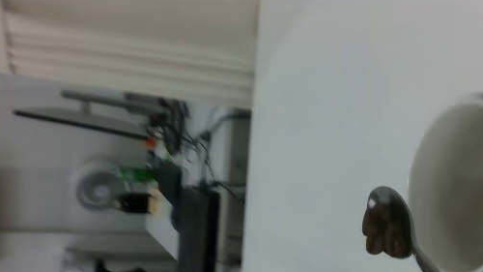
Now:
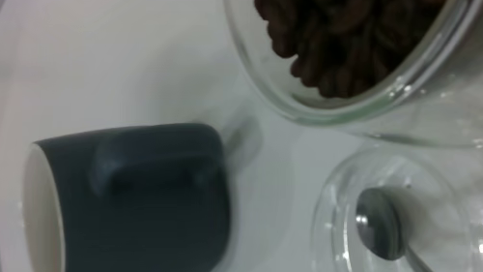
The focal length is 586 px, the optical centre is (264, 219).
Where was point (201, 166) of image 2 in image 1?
out of view
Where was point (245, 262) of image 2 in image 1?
out of view
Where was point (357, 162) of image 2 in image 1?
out of view
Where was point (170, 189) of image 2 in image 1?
out of view
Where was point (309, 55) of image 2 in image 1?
out of view
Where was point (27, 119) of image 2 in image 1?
[327, 37]
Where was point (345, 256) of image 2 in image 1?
out of view
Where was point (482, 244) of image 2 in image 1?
out of view
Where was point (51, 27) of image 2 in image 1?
out of view
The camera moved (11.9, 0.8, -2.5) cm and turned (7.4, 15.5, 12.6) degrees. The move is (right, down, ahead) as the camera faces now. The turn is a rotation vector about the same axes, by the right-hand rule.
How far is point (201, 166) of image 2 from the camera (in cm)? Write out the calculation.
Same point in image 1: out of view, so can't triangulate
Depth: about 27.4 cm
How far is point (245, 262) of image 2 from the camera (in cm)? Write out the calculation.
Same point in image 1: out of view, so can't triangulate
Depth: about 30.2 cm
